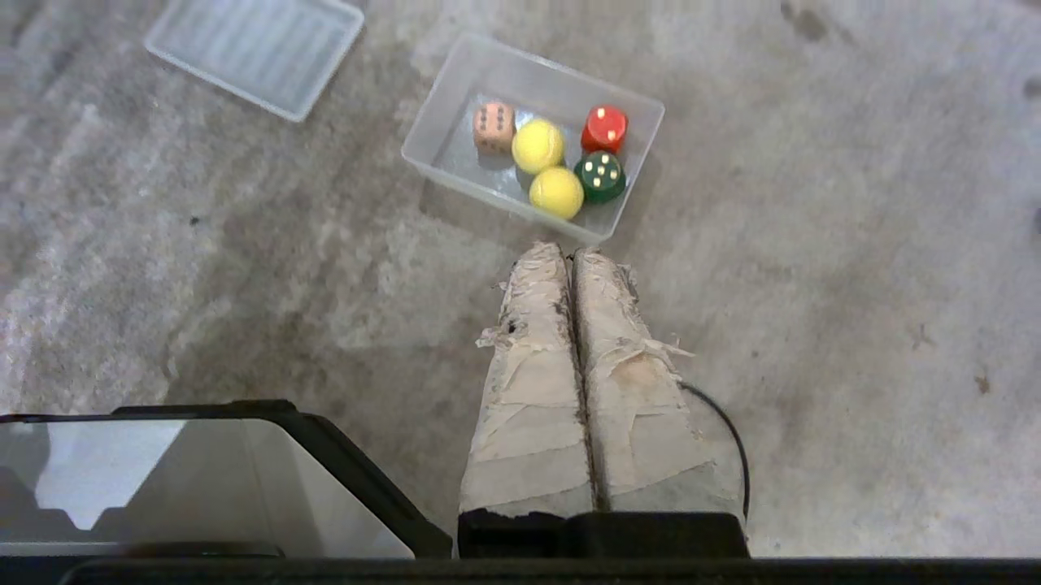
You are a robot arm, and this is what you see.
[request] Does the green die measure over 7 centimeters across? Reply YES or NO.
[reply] NO.
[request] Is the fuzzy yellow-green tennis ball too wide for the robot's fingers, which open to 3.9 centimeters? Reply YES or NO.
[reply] YES.
